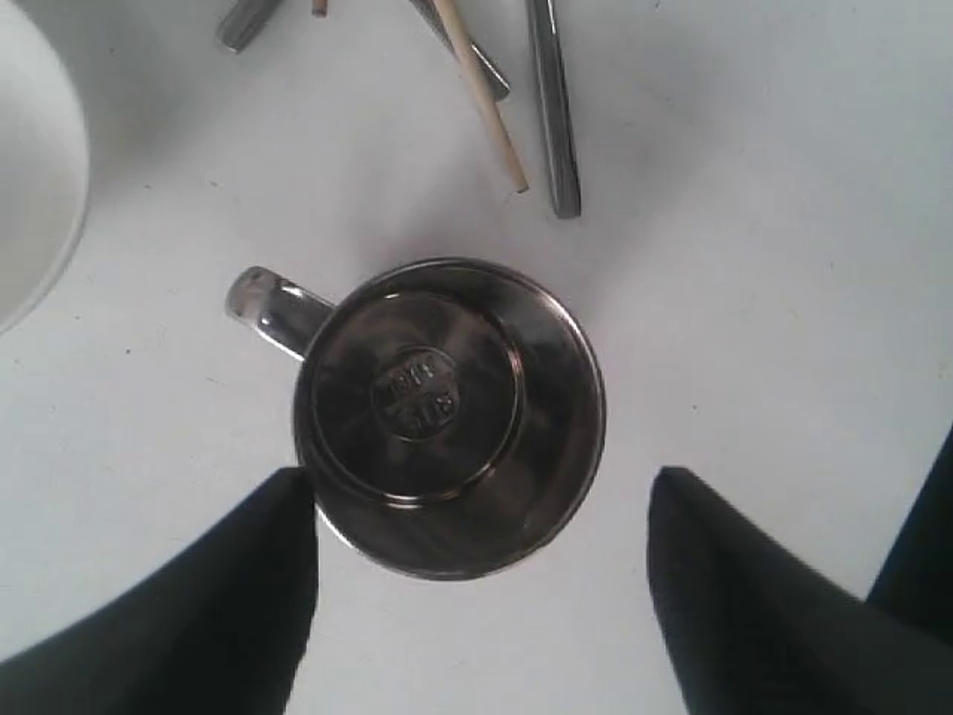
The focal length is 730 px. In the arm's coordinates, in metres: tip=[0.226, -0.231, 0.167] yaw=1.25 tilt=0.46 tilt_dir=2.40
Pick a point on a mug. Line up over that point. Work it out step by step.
Mug: pixel (451, 393)
Where the gripper would land: (399, 439)
Offset right in the image: about 0.018 m
Offset up in the image: about 0.015 m
Image right, in the arm's axes = (cos(yaw), sin(yaw)) = (cos(1.25), sin(1.25)) = (0.315, 0.949)
Image up, in the arm's axes = (-sin(yaw), cos(yaw)) = (-0.949, 0.315)
Move = offset right * image right + offset up * image up = 0.018 * (0.315, 0.949) + 0.015 * (-0.949, 0.315) = (-0.009, 0.022) m
Goal = tip + move = (0.226, -0.231) + (-0.009, 0.022) = (0.217, -0.209) m
Length of the move = sqrt((-0.009)^2 + 0.022^2) = 0.024 m
Lined up before moving (within 0.02 m)? 0.024 >= 0.02, so no
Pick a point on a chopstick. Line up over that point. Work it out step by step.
Chopstick: pixel (498, 133)
Where the gripper would land: (399, 439)
Offset right in the image: about 0.035 m
Offset up in the image: about 0.113 m
Image right, in the arm's axes = (cos(yaw), sin(yaw)) = (cos(1.25), sin(1.25)) = (0.315, 0.949)
Image up, in the arm's axes = (-sin(yaw), cos(yaw)) = (-0.949, 0.315)
Move = offset right * image right + offset up * image up = 0.035 * (0.315, 0.949) + 0.113 * (-0.949, 0.315) = (-0.096, 0.069) m
Goal = tip + move = (0.226, -0.231) + (-0.096, 0.069) = (0.130, -0.162) m
Length of the move = sqrt((-0.096)^2 + 0.069^2) = 0.118 m
Lined up before moving (within 0.02 m)? 0.118 >= 0.02, so no
